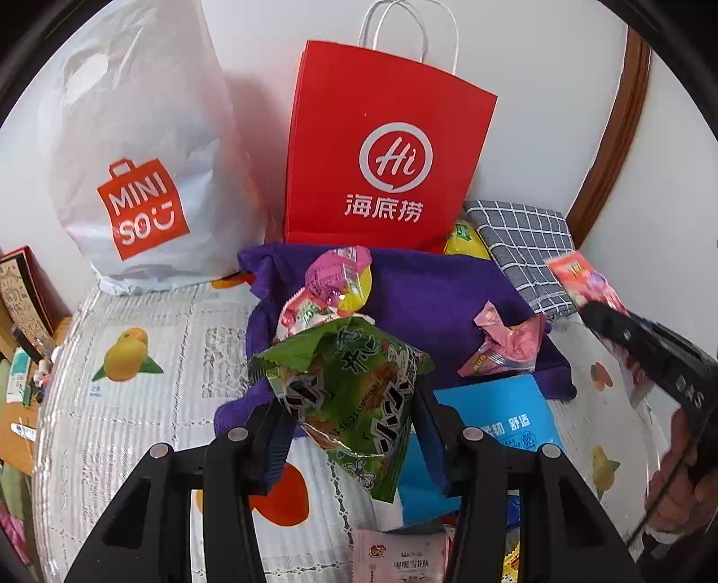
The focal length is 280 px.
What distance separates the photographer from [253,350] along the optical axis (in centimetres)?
20.2

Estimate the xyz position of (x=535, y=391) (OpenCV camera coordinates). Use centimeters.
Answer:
(15.5, 6.9, 19.3)

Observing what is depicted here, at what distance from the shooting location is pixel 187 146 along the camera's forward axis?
0.171 m

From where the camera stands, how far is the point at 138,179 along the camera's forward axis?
0.172 m

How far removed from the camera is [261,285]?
25.9cm

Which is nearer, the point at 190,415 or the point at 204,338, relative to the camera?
the point at 190,415

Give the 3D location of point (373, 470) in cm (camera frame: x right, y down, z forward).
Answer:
(0.7, 5.6, 8.6)

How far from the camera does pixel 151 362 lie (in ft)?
0.680

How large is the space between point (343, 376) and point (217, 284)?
26.6 centimetres

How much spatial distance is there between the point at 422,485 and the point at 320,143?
0.979 feet

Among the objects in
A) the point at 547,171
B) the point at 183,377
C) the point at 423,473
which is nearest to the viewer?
the point at 423,473

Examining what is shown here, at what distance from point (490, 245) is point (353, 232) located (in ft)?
0.734

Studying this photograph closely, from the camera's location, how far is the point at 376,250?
0.342 meters

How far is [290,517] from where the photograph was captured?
0.149 m

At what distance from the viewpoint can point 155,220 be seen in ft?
0.679

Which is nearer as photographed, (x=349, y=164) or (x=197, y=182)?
(x=197, y=182)

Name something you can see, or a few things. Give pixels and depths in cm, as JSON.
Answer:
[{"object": "table", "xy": [135, 404], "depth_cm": 17.5}]

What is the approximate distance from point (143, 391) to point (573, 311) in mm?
647
